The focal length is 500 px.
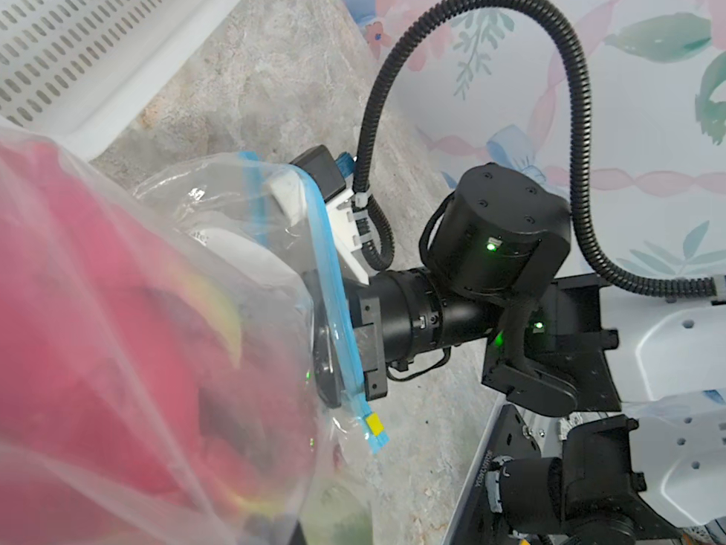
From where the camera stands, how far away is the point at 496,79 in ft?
2.16

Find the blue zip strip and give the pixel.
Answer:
(331, 276)

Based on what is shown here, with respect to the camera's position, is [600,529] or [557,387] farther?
[600,529]

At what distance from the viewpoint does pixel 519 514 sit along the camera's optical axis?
0.50 m

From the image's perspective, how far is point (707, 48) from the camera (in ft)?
1.86

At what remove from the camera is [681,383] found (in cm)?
33.9

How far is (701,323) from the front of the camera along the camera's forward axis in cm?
32.7

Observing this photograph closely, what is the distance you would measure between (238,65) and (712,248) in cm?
56.7

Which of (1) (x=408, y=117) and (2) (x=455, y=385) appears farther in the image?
(1) (x=408, y=117)

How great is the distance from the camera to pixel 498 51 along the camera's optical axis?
64.3 cm

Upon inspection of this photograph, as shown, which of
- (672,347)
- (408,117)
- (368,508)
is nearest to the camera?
(672,347)

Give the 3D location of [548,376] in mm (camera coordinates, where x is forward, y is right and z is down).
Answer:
(351, 115, 62)

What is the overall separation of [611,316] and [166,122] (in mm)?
330

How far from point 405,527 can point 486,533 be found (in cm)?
10.3

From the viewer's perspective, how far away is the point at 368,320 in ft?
1.01

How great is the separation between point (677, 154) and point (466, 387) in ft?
1.11

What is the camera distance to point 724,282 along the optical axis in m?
0.34

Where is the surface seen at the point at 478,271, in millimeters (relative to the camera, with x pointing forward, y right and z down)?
(322, 66, -1)
